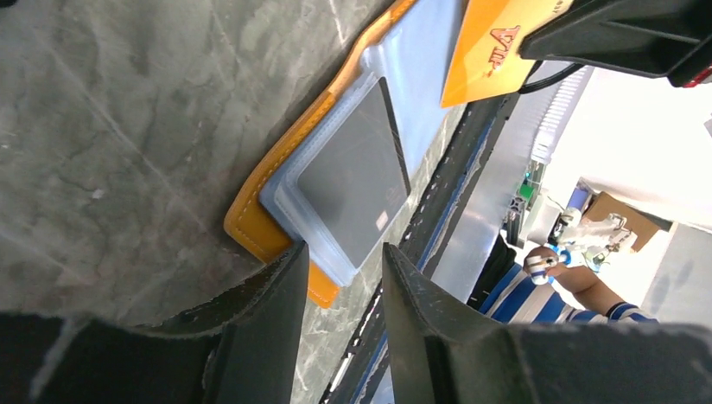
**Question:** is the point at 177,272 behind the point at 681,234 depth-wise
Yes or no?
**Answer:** No

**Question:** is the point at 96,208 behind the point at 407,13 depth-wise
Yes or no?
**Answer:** No

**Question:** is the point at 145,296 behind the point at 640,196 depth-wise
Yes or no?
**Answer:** No

